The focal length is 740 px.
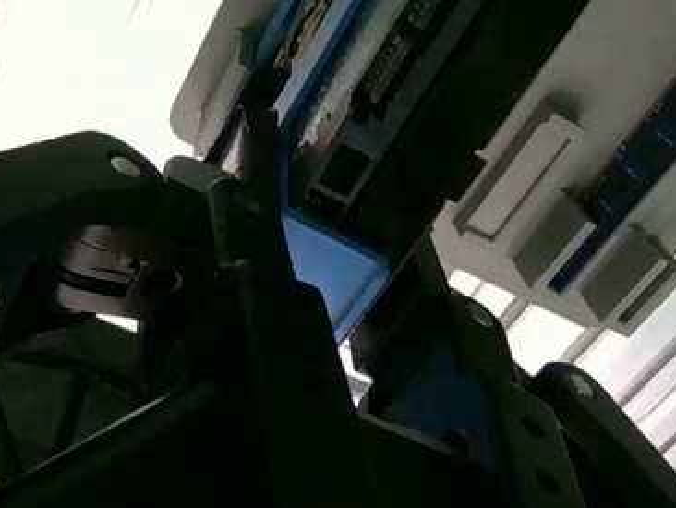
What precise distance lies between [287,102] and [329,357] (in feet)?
0.23

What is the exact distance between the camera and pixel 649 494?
0.345 feet

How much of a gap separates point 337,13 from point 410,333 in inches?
2.32

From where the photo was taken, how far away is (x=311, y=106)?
5.15 inches

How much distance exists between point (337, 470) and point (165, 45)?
0.706 feet

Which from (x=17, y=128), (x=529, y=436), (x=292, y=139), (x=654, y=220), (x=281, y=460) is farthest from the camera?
(x=654, y=220)

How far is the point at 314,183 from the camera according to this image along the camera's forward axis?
115 mm

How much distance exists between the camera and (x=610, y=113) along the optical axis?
27.7cm

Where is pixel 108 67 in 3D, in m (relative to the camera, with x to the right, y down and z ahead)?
(-0.083, -0.067, 0.257)

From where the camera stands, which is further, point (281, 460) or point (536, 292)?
point (536, 292)

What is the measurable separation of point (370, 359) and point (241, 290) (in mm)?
46

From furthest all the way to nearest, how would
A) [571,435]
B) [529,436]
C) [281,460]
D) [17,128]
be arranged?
[17,128] → [571,435] → [529,436] → [281,460]

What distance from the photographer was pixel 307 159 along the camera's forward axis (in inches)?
4.72

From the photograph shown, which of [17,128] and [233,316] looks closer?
[233,316]

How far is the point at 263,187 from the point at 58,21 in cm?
16.9

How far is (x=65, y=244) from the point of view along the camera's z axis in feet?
0.32

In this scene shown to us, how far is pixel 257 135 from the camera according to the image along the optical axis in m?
0.14

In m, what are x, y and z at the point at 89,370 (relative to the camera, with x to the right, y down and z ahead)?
(-0.445, 0.209, 1.285)

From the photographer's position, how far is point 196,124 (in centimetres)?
26.2

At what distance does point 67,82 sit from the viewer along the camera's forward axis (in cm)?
25.8

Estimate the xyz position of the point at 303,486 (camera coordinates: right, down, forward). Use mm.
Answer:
(-3, 21, 67)

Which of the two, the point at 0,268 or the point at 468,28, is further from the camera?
the point at 468,28
